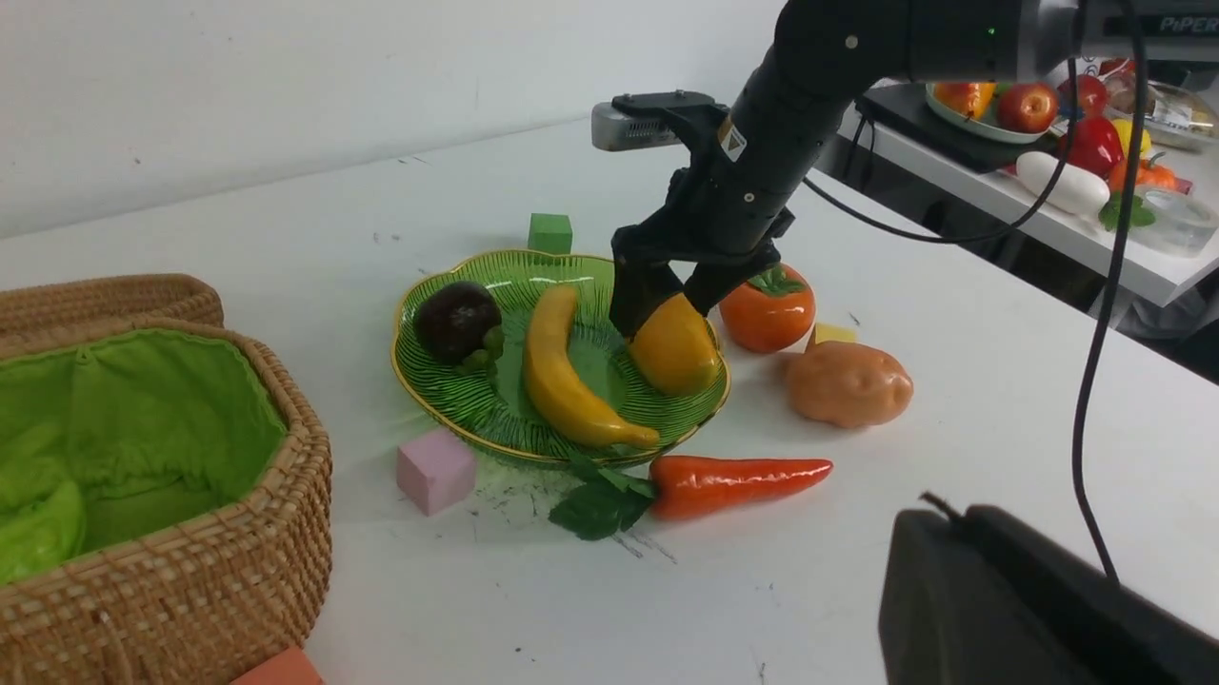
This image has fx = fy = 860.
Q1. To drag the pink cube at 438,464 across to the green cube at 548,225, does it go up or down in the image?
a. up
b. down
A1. a

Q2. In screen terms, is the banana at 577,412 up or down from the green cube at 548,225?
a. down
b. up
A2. a

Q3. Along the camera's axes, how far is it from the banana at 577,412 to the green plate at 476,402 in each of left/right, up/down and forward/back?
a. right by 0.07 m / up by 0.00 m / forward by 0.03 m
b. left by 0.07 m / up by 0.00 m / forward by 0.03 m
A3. b

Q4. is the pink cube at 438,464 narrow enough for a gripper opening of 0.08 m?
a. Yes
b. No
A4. a

